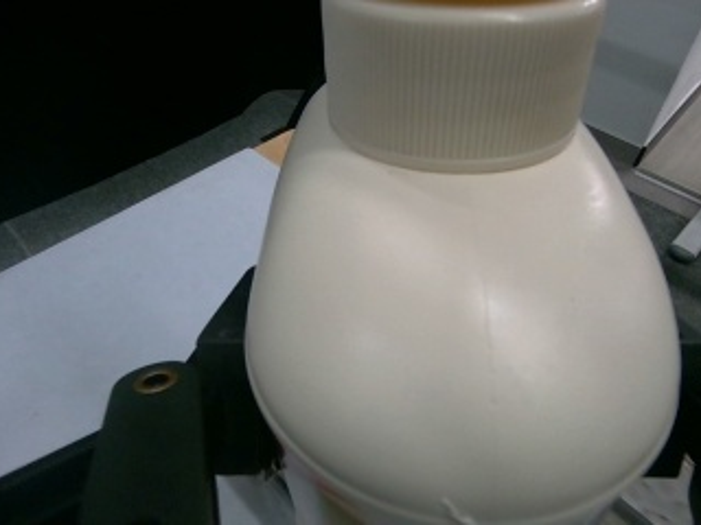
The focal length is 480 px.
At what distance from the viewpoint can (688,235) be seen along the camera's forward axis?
1233mm

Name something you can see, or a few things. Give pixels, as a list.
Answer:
- ribbed collar (458, 84)

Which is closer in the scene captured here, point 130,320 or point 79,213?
point 130,320

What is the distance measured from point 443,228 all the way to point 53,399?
375 mm

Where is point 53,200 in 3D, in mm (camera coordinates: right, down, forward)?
(-862, -183, 1447)

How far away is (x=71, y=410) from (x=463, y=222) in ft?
1.198

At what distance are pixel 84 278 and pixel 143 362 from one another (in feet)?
0.361

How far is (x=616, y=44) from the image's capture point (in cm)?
133.4

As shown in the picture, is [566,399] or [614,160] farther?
[614,160]

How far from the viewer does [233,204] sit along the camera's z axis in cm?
48.0

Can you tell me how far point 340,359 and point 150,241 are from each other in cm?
43.1

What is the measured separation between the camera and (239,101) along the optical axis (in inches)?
65.38

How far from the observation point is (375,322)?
2.39 inches

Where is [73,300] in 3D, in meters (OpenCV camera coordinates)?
(-0.227, 0.032, 0.408)

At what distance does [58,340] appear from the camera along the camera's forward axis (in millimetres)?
383

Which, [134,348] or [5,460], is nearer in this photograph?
[5,460]

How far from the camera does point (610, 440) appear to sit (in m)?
0.056

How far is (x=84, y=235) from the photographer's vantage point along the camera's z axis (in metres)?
0.458
